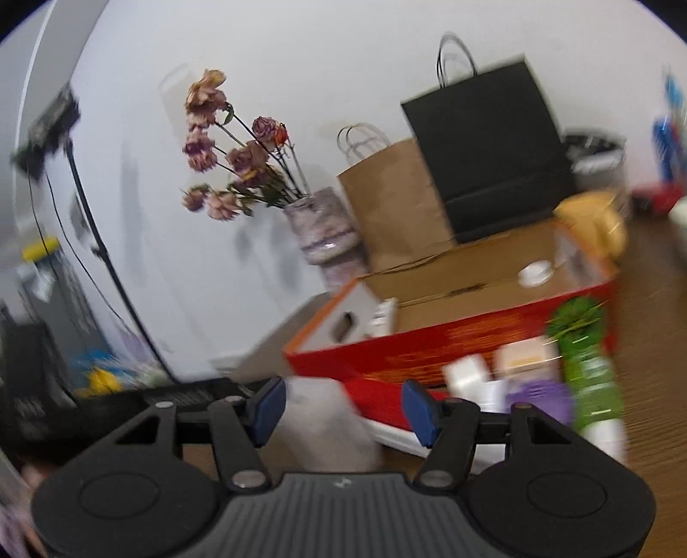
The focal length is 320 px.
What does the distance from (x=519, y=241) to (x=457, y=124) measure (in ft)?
0.768

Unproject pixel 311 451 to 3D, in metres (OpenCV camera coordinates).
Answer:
(-0.023, 0.098, 0.205)

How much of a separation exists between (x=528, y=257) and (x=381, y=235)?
341 millimetres

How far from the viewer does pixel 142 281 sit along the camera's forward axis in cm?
138.2

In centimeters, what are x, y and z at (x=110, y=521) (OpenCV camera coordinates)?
(-4.1, 3.7, 3.4)

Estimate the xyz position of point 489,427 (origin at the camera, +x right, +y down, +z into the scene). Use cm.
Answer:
(4.3, 3.5, 8.4)

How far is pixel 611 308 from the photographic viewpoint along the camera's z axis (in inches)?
7.38

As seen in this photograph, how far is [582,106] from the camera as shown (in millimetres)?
392

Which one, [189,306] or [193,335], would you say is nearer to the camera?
[189,306]

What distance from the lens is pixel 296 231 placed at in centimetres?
69.1

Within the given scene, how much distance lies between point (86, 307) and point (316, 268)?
2.530 meters

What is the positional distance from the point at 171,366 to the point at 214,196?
138.7cm

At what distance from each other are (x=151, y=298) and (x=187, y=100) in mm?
1258

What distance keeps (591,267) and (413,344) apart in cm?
18.9

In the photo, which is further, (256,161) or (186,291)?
(186,291)

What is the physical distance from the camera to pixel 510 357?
218 mm

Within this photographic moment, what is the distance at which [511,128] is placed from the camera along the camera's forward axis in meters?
0.411

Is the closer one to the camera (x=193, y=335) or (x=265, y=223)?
(x=265, y=223)

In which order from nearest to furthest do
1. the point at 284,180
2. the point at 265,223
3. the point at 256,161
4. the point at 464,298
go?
the point at 464,298, the point at 256,161, the point at 284,180, the point at 265,223

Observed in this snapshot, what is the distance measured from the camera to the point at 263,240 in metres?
0.909

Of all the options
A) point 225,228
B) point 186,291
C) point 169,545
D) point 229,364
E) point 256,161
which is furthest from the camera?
point 229,364

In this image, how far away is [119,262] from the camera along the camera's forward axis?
4.726 feet

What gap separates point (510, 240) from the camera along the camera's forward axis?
398 millimetres
